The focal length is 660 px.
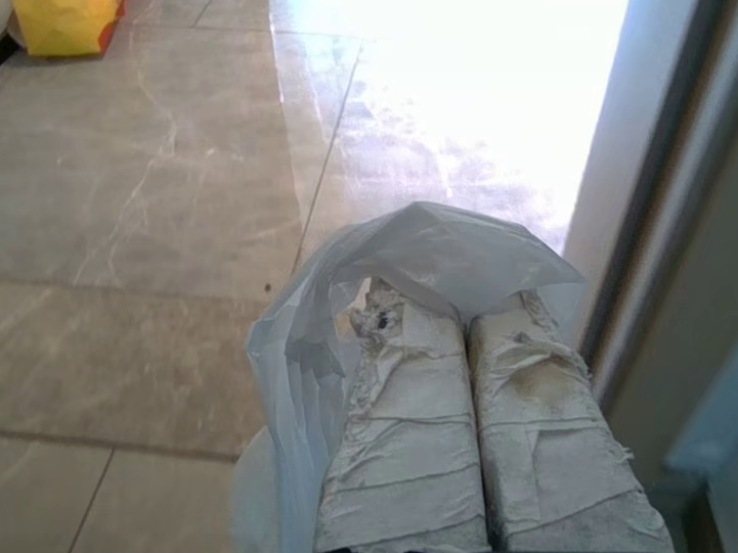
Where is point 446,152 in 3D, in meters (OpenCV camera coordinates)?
(0.146, -0.233, 1.240)

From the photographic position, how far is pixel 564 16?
5.249ft

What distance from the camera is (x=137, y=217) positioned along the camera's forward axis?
3.712 ft

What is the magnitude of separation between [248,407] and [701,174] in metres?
0.626

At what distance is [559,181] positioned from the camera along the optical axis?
1178 millimetres

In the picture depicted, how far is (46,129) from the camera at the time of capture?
131.2 centimetres

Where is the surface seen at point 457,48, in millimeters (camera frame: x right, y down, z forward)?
(201, -522, 1505)

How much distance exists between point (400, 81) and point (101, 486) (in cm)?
98.6

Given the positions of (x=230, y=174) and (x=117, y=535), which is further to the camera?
(x=230, y=174)

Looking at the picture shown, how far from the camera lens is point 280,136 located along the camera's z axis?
1.284 metres

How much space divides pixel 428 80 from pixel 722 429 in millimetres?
984

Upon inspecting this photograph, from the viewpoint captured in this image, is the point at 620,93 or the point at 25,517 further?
the point at 25,517

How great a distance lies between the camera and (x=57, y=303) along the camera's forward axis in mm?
1003

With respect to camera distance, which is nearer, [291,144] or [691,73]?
[691,73]

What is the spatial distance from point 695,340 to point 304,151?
857mm

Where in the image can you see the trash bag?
(444,255)

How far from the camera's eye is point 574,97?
136.0cm

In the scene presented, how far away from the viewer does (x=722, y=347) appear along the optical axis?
1.791ft
